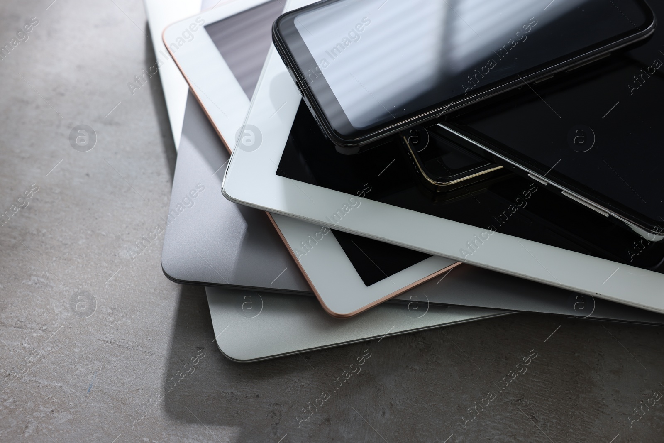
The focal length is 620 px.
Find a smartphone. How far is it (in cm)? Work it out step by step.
Position in the image: (445, 160)
Edges: (401, 140), (502, 174)
Size in pixels = sqrt((502 - 401)^2 + (174 - 140)^2) = 107 px
Actual size: about 5.1 cm
Distance = focal length * actual size / size in pixels = 620 * 5.1 / 107 = 29.6 cm
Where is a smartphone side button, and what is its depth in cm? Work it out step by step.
Position in the image: (586, 203)
Edges: (562, 191), (608, 215)
Size in pixels = sqrt((608 - 562)^2 + (215 - 191)^2) = 52 px
Actual size: about 2.4 cm
Distance = focal length * actual size / size in pixels = 620 * 2.4 / 52 = 28.6 cm
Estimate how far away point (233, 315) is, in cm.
29.4
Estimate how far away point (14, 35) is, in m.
0.394
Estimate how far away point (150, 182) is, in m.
0.350
